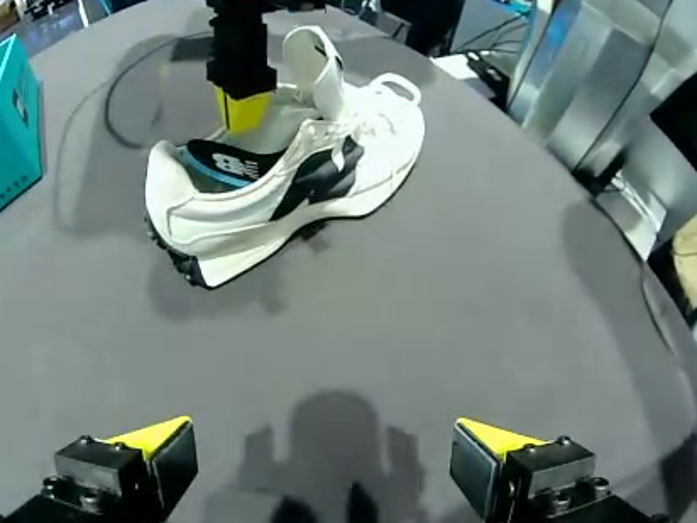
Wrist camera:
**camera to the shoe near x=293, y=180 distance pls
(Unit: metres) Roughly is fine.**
0.26 metres

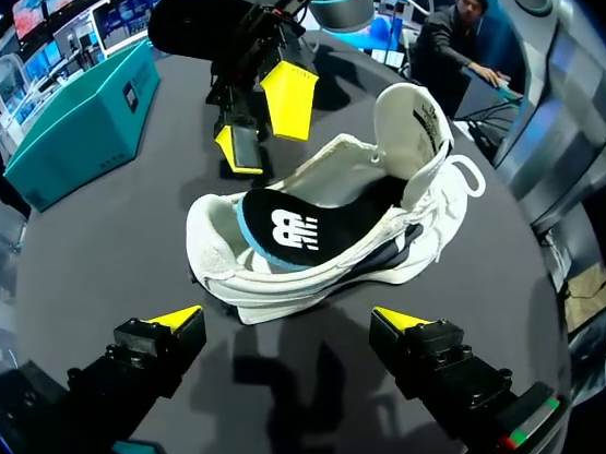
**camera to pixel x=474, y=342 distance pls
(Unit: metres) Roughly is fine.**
0.18 metres

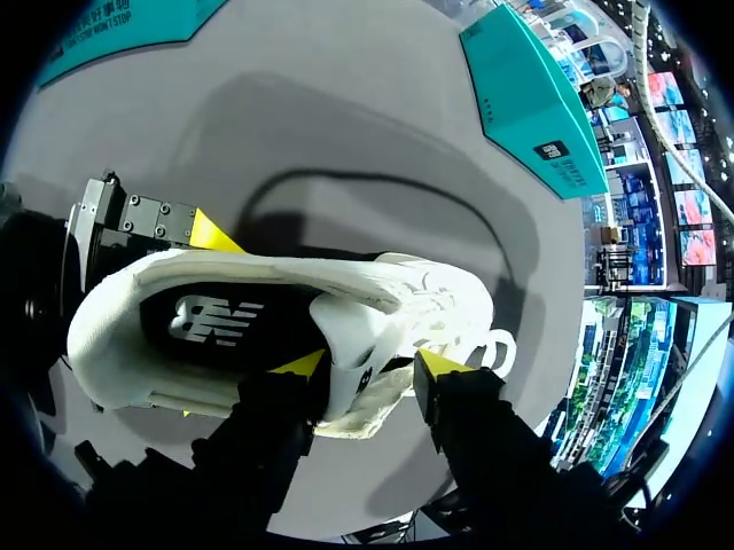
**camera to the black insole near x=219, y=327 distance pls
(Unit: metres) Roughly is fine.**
0.12 metres

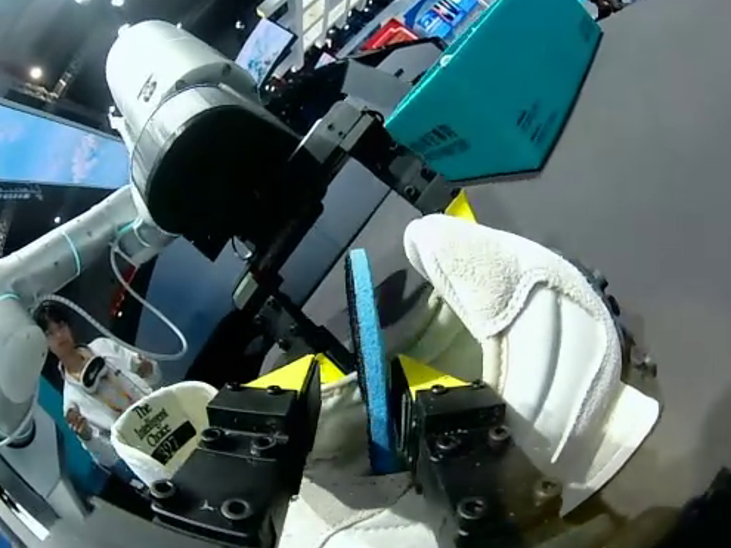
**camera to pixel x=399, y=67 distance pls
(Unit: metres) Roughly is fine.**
2.26 metres

